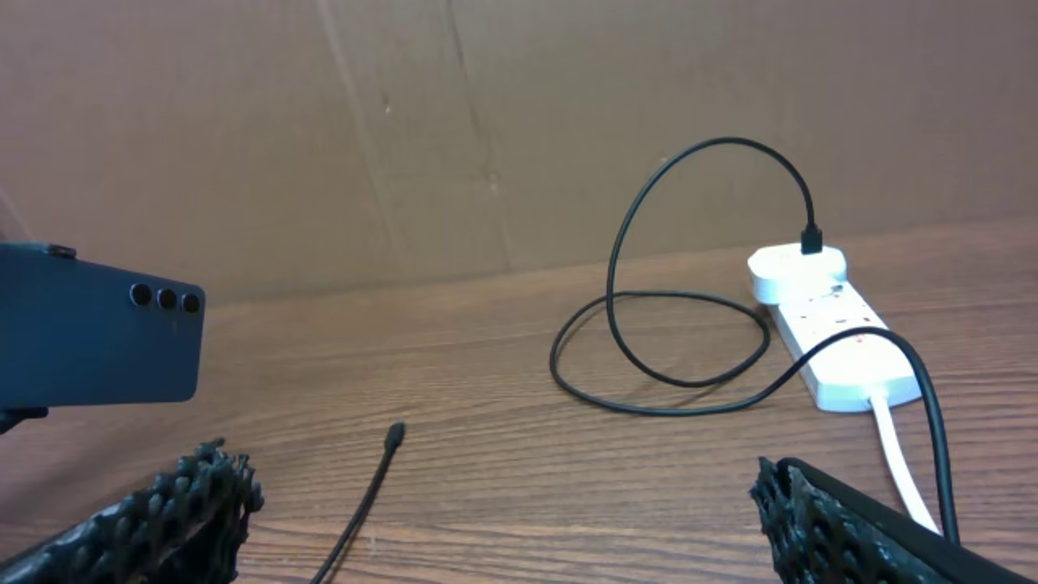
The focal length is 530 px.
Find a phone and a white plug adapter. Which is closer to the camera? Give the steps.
Phone: pixel (99, 322), depth ≈ 28.1 cm
White plug adapter: pixel (805, 291), depth ≈ 40.8 cm
Comparison: 28.1 < 40.8
Closer to the camera: phone
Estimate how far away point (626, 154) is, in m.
0.572
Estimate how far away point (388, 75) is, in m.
0.586
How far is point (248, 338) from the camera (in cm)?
65.4
